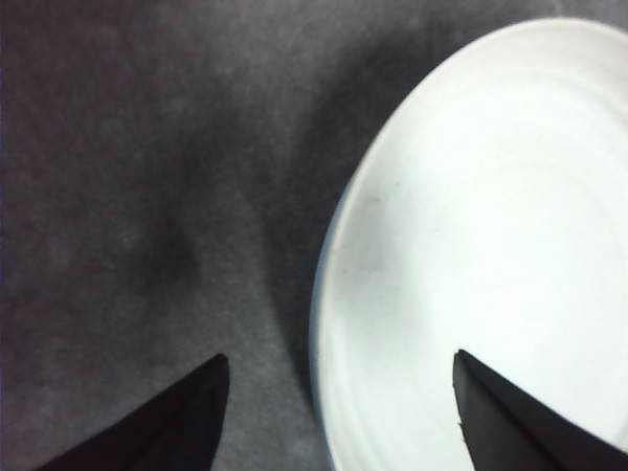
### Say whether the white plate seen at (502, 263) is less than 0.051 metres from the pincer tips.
No.

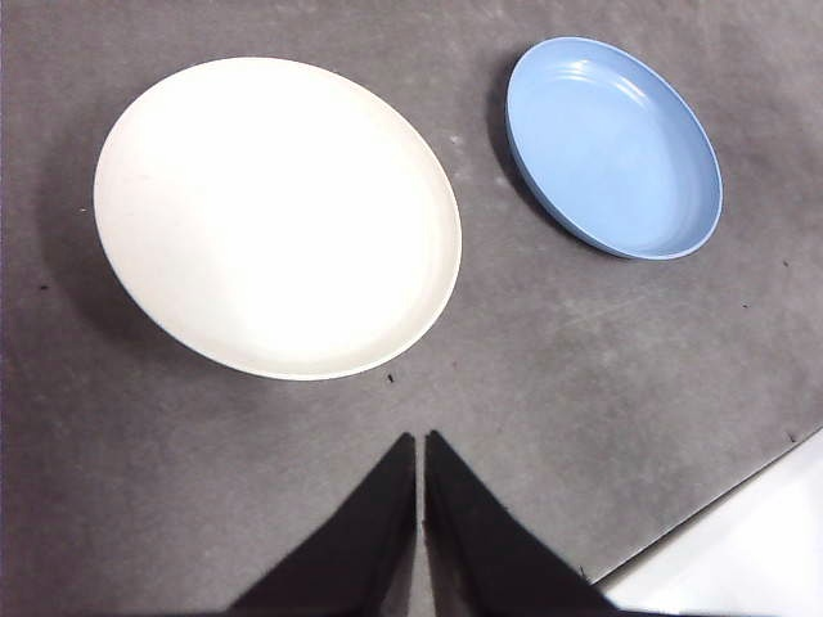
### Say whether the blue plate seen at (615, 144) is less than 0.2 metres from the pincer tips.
No.

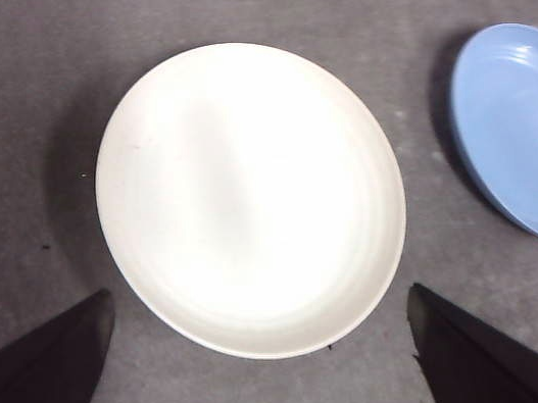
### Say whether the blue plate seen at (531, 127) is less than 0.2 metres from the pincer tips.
No.

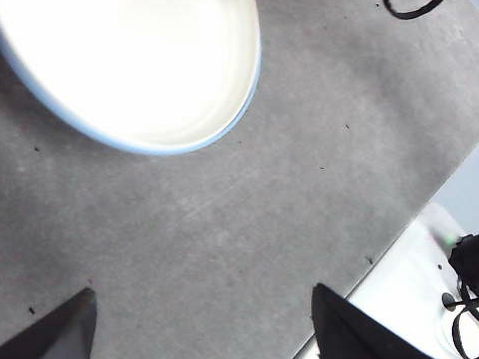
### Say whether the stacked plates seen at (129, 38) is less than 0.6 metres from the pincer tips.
Yes.

